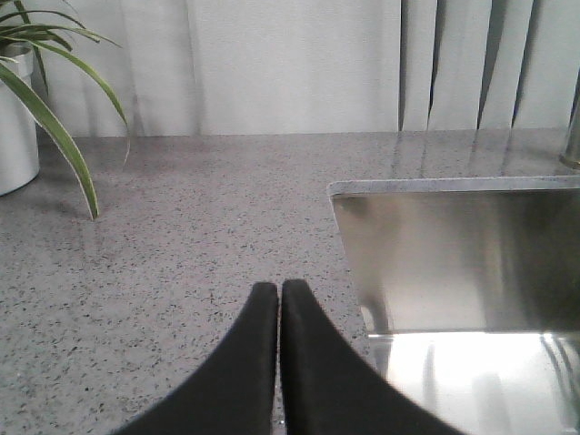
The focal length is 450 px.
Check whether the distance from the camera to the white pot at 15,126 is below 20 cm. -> no
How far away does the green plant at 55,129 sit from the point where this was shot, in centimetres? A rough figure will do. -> It's about 38 cm away.
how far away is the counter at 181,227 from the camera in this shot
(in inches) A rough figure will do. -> Around 16 in.
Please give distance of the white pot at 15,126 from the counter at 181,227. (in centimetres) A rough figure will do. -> Around 21 cm, point to point.
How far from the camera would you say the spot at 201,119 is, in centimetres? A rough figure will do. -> 66 cm or so.
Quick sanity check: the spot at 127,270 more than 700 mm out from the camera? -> no
